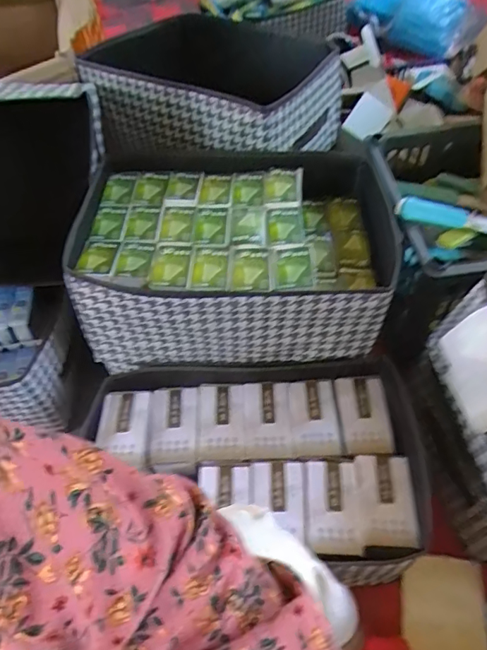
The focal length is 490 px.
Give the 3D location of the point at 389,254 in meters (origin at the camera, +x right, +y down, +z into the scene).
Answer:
(0.198, -0.095, 0.660)

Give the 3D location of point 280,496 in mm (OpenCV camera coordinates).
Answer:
(50, 231, 658)

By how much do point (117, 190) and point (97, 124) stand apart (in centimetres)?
12.7

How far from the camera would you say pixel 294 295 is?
587 millimetres

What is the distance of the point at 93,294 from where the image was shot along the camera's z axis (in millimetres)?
617

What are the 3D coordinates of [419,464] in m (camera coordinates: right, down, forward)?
(0.240, 0.190, 0.664)

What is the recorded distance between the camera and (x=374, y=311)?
2.058 ft

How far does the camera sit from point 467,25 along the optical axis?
1.605 metres

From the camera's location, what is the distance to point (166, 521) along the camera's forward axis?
0.813 ft

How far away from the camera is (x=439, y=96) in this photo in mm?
1117

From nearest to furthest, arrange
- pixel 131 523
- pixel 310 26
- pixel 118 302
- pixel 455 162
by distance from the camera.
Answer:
pixel 131 523 < pixel 118 302 < pixel 455 162 < pixel 310 26

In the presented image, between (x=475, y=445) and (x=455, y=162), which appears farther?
(x=455, y=162)

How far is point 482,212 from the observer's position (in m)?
0.821

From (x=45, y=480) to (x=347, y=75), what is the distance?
1.221m

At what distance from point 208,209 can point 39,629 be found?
649 millimetres

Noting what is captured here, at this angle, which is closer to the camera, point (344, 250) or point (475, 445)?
point (475, 445)

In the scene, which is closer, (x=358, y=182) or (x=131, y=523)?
(x=131, y=523)

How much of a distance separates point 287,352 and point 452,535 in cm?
38.7

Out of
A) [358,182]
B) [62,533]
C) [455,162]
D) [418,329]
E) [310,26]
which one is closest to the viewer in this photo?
[62,533]

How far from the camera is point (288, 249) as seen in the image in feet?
2.242

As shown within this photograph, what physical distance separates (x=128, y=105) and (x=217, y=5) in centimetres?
91.4

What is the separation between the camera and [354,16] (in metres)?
1.579

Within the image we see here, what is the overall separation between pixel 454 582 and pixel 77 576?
67.2 cm
